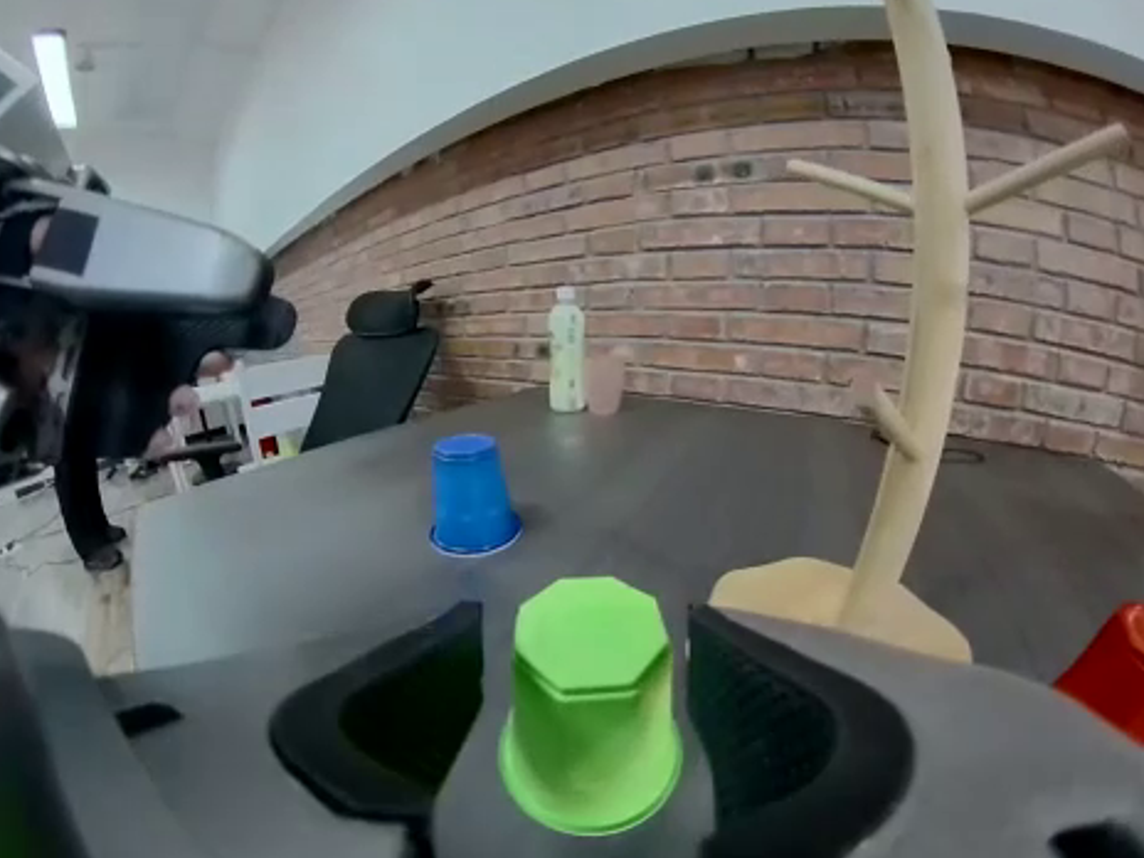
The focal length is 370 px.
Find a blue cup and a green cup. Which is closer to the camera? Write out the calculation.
Blue cup: pixel (472, 516), depth ≈ 26.3 cm
Green cup: pixel (588, 750), depth ≈ 8.7 cm
Comparison: 8.7 < 26.3
Answer: green cup
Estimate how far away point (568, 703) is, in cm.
8.3
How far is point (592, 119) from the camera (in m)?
0.685
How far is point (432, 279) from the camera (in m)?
1.079
